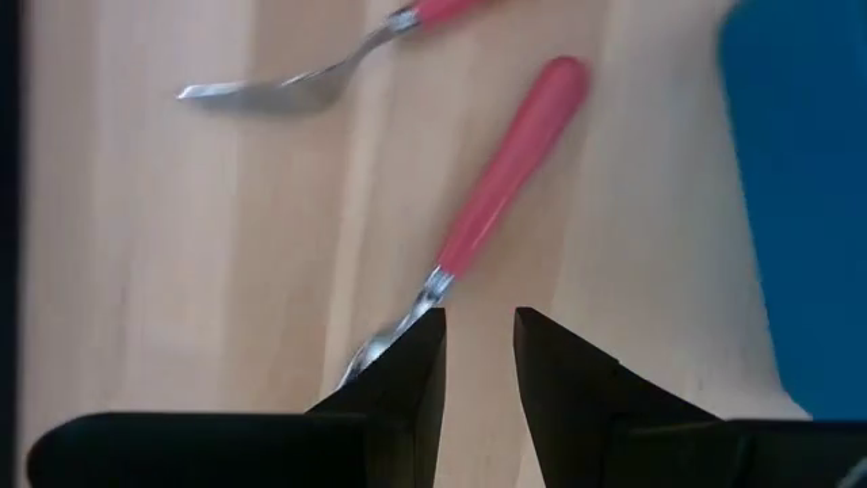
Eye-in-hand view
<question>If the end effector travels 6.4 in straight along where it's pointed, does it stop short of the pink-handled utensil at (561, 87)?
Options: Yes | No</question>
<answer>No</answer>
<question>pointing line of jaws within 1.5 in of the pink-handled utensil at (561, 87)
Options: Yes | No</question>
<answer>No</answer>
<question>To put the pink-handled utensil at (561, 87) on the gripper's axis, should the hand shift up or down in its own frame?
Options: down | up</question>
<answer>up</answer>
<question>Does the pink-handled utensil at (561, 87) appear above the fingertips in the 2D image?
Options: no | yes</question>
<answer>yes</answer>
